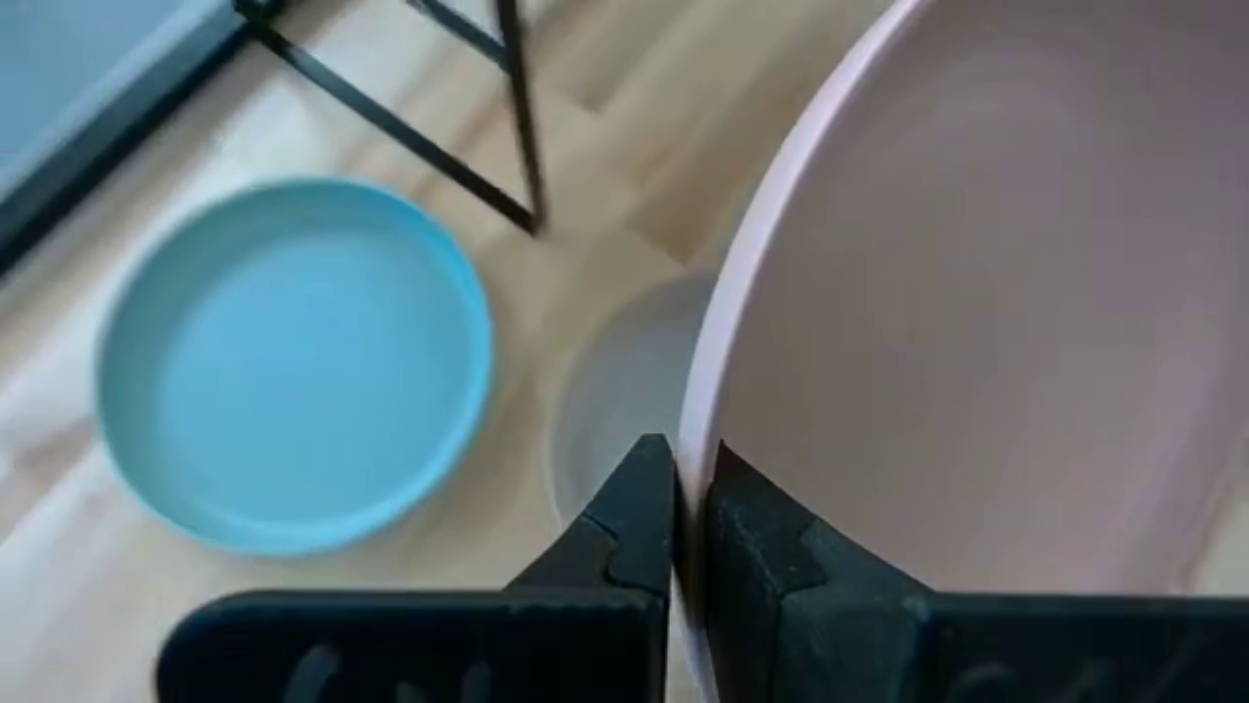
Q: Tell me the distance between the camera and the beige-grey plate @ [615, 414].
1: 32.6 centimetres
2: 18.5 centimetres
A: 1
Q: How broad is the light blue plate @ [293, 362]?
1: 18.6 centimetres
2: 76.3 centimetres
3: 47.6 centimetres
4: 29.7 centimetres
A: 1
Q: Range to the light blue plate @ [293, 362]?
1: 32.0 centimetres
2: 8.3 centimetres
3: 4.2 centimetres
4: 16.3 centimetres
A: 1
